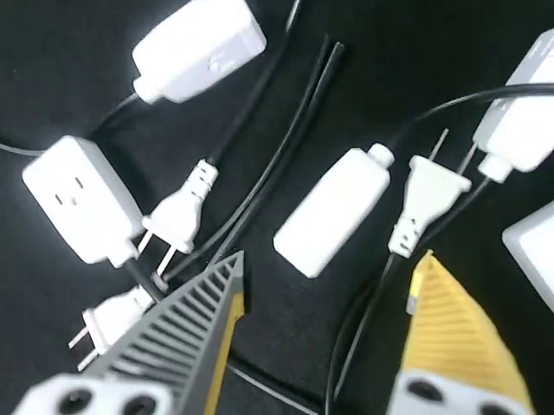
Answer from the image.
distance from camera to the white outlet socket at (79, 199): 16 cm
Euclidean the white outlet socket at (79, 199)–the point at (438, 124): 15 cm
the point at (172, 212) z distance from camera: 17 cm
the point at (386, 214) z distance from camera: 17 cm
